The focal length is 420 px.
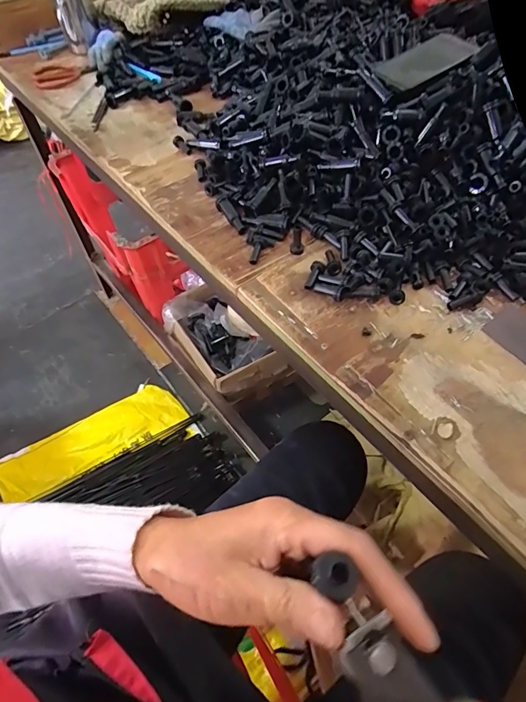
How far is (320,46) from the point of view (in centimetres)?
70.2

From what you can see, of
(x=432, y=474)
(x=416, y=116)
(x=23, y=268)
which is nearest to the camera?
(x=432, y=474)

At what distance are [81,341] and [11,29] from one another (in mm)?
807

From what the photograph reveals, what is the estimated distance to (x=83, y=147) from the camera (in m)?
0.684

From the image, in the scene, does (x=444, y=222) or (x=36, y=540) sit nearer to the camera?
(x=36, y=540)

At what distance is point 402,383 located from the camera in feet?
1.405

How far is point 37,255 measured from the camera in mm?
1600

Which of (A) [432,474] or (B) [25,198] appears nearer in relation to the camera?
(A) [432,474]

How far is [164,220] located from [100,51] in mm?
520

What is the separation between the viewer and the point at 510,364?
439 mm

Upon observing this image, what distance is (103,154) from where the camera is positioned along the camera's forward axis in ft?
2.221

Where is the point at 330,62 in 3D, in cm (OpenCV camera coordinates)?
(10.8, -46.0, 66.4)

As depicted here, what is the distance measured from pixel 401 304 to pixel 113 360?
3.392ft

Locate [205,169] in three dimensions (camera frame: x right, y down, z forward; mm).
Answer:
(-87, -275, 630)

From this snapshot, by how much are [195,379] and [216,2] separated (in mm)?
845

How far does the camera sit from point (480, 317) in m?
0.477

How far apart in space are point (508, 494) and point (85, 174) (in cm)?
114.3

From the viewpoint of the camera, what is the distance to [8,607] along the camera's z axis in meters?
0.303

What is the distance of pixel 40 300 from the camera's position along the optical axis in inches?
56.51

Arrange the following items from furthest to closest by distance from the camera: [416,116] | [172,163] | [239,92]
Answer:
[239,92], [172,163], [416,116]

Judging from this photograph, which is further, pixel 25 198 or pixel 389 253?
pixel 25 198

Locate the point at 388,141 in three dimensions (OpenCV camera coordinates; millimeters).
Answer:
(172, -288, 573)

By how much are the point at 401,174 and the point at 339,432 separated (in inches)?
13.41
